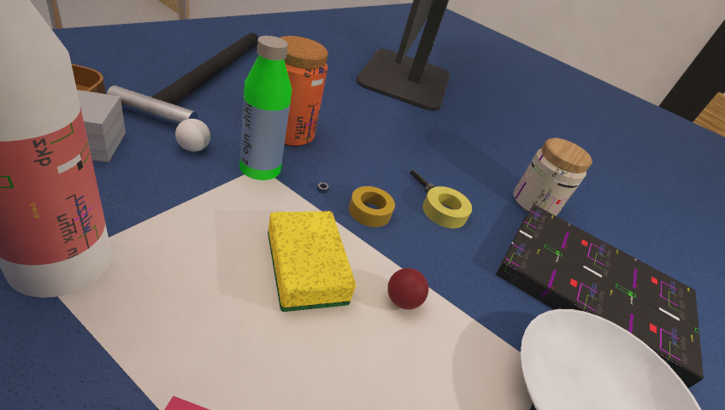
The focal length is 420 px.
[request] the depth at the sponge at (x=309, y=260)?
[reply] Around 38.9 centimeters.
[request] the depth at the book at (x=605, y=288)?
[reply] Around 47.4 centimeters.
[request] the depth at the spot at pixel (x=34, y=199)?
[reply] Around 27.6 centimeters.
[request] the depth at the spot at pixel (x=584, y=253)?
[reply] Around 51.5 centimeters.
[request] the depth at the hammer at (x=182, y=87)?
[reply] Around 58.4 centimeters.
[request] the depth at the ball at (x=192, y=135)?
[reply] Around 49.2 centimeters.
